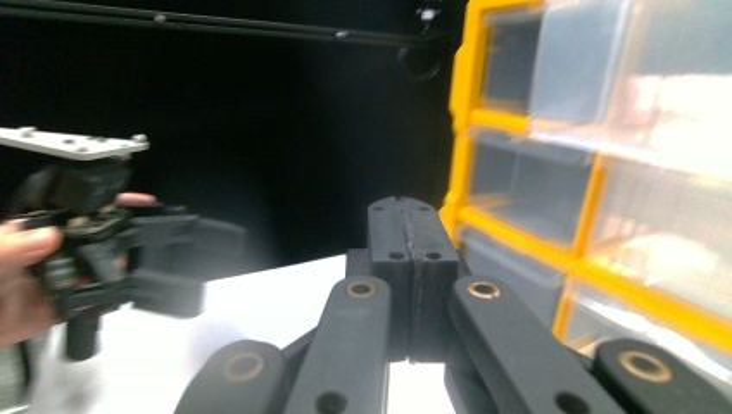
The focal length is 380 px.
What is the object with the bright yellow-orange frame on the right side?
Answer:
It is a storage organizer with see-through drawers.
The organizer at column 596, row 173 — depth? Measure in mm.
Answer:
approx. 256 mm
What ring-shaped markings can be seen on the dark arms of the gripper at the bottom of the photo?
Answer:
Brass-coloured rings around the pivots
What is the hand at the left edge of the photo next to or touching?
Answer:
The hand is holding a dark gripper-like device with a pale plate on top.
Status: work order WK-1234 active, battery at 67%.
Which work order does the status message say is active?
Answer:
The active work order is WK-1234.
